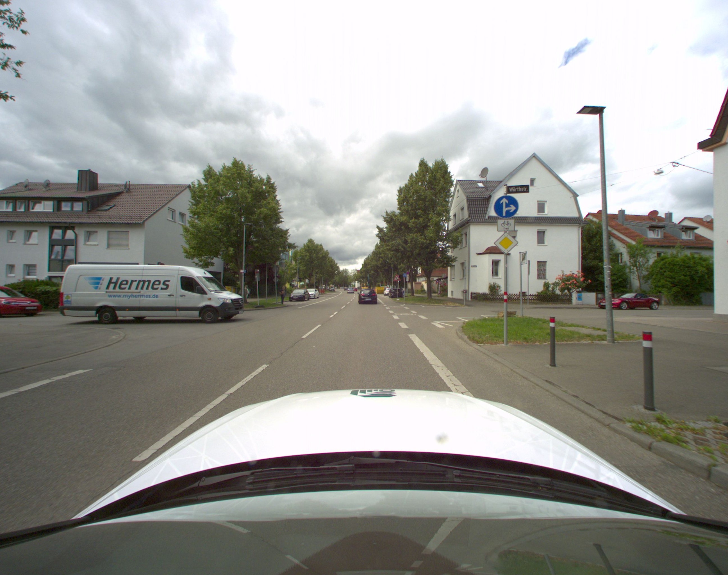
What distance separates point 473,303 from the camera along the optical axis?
23525 mm

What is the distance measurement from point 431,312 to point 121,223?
24805 mm

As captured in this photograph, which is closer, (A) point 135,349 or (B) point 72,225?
(A) point 135,349

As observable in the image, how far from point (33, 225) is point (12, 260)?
332 cm

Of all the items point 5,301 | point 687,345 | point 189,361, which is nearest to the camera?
point 189,361

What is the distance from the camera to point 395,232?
1160 inches

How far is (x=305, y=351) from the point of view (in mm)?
6589

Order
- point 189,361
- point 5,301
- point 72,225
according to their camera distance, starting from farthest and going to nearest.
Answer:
point 72,225, point 5,301, point 189,361

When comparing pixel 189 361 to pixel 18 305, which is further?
pixel 18 305

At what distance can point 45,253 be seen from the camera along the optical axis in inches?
874

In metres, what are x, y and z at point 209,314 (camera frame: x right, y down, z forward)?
(-7.07, 1.25, 12.08)

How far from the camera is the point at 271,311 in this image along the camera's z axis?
18041 mm

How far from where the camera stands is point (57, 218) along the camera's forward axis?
22.0 metres

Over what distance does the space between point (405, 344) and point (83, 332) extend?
11.4 metres

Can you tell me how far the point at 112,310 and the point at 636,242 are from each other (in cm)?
4402

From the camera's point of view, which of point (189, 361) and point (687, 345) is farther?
point (687, 345)

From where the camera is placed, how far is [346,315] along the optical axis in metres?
15.3

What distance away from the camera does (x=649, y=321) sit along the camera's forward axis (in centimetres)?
1036

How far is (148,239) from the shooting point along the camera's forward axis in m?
22.6

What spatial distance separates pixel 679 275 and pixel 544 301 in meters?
11.8

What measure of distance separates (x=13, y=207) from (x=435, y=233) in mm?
35819

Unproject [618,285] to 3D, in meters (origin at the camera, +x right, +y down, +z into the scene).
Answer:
(26.19, -0.08, 28.56)

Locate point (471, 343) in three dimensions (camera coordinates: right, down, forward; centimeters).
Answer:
(267, 148, 711)
